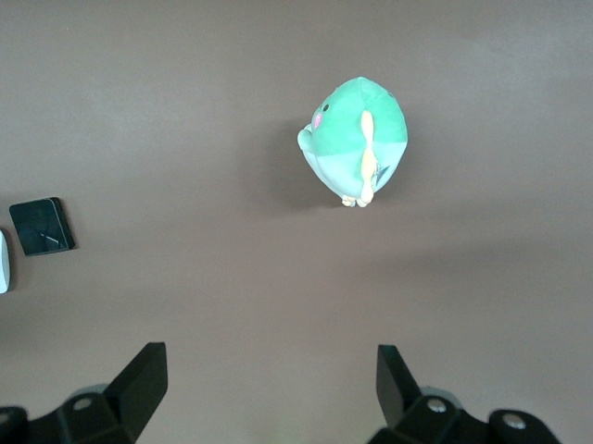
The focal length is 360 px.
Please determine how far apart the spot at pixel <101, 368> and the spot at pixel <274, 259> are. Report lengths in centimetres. 36.5 cm
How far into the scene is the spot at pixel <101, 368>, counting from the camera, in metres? 0.618 m
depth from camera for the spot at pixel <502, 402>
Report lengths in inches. 24.7 in
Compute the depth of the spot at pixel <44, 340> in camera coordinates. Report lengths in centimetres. 60.7 cm
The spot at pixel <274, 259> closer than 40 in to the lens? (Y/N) Y
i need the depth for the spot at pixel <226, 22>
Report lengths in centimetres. 50.2 cm
